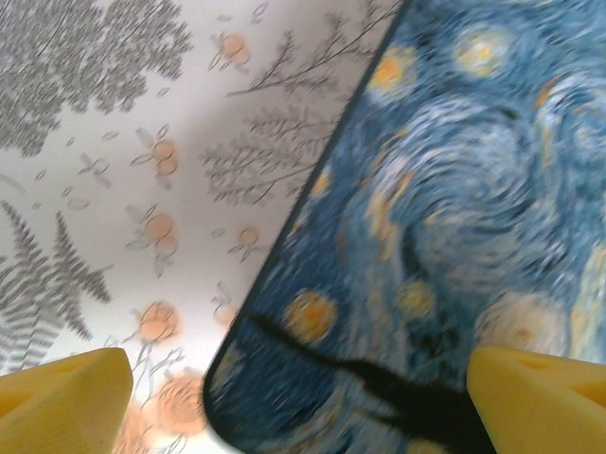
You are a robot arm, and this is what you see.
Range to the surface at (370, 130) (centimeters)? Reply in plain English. The depth of the surface at (370, 130) is 9.8 cm.
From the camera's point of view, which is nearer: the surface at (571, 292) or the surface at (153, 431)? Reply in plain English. Of the surface at (571, 292) and the surface at (153, 431), the lower depth value goes to the surface at (571, 292).
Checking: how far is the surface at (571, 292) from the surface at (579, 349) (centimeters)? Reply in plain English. From the surface at (571, 292) to the surface at (579, 349) it is 1.4 cm.
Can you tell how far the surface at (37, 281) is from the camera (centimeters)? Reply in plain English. The estimated depth of the surface at (37, 281) from the camera is 17.3 cm.
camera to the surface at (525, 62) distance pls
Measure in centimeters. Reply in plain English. The surface at (525, 62) sits 9.8 cm from the camera.
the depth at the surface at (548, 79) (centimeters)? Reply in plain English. The distance between the camera and the surface at (548, 79) comes out to 9.8 cm.
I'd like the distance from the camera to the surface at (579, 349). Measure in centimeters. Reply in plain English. From the lens, the surface at (579, 349) is about 9.3 cm away.
